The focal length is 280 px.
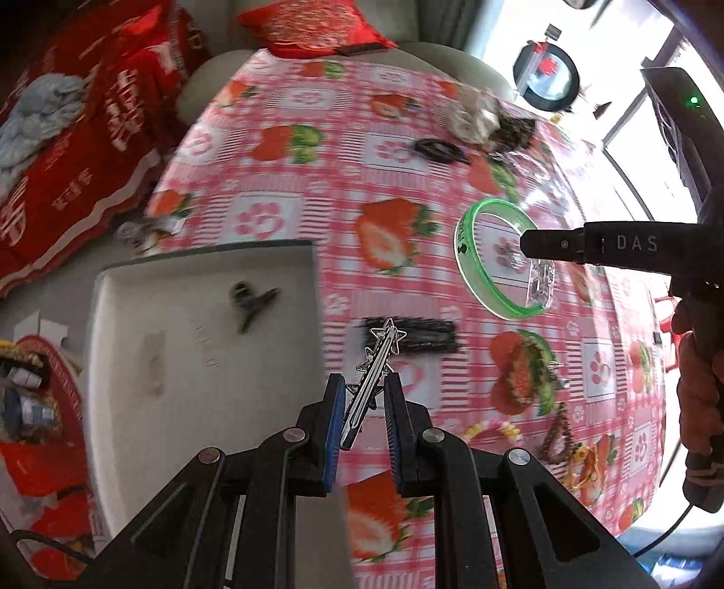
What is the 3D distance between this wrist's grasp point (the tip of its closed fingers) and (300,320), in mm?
95

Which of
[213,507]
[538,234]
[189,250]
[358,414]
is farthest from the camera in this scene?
[189,250]

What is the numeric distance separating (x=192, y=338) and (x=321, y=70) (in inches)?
18.96

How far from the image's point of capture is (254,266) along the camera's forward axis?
209 mm

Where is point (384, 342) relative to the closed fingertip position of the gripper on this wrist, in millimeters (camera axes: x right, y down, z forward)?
(10, -19, 6)

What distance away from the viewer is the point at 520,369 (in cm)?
22.3

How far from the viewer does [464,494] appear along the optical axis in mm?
51

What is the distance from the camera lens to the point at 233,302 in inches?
8.00

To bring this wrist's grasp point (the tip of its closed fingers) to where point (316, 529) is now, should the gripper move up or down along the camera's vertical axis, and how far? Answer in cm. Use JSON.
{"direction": "down", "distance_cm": 12.7}

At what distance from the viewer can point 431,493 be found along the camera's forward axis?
6.3 cm

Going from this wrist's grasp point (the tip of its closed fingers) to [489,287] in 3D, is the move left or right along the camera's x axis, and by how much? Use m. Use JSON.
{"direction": "right", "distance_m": 0.066}

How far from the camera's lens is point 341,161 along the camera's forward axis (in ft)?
0.902

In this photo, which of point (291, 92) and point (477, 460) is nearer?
point (477, 460)

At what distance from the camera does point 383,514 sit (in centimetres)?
17.2

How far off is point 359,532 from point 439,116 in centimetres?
51.1

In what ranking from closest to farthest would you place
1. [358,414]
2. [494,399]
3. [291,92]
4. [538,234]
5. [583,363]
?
1. [358,414]
2. [538,234]
3. [494,399]
4. [583,363]
5. [291,92]

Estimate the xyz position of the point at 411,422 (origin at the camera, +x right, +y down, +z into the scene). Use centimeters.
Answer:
(1.5, 3.7, 8.5)

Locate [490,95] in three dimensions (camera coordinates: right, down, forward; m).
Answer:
(0.193, -0.329, 0.304)

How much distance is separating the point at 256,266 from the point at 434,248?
159 mm

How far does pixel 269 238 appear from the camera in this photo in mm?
234

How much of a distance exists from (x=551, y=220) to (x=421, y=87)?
0.320 metres

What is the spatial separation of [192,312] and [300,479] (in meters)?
0.188

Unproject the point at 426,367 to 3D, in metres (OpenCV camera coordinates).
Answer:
(0.048, 0.046, 0.214)

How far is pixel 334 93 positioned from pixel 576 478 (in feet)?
1.948

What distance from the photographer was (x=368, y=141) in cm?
29.4

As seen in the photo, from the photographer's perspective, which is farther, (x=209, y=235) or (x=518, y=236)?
(x=518, y=236)
